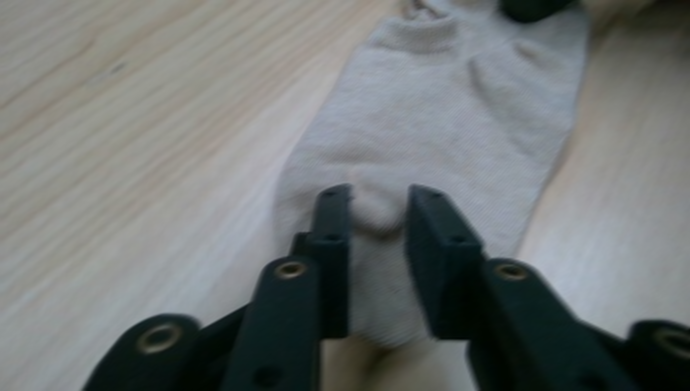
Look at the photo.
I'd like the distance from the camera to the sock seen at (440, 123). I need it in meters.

The distance between the camera and the sock seen at (440, 123) comes out to 0.121 meters.

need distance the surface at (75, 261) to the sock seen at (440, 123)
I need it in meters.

Measured in 3D, the distance from the surface at (75, 261) to the sock seen at (440, 123) is 0.126 meters.

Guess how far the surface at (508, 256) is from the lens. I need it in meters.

The depth of the surface at (508, 256) is 0.098 meters.

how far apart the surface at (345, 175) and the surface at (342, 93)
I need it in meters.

The Euclidean distance from the surface at (345, 175) to the surface at (342, 93) measures 0.037 meters.

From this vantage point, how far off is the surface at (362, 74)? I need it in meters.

The surface at (362, 74) has a depth from the camera of 0.135 meters.

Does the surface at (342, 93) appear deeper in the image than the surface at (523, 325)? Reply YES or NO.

YES

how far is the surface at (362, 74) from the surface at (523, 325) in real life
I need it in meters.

The distance separating the surface at (523, 325) and the surface at (362, 74) is roughly 0.106 meters.

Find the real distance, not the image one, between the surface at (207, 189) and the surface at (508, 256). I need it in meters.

The distance of the surface at (207, 189) from the surface at (508, 256) is about 0.098 meters.

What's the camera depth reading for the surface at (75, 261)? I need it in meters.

The camera is separated from the surface at (75, 261) by 0.110 meters.

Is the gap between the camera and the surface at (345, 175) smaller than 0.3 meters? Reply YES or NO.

YES

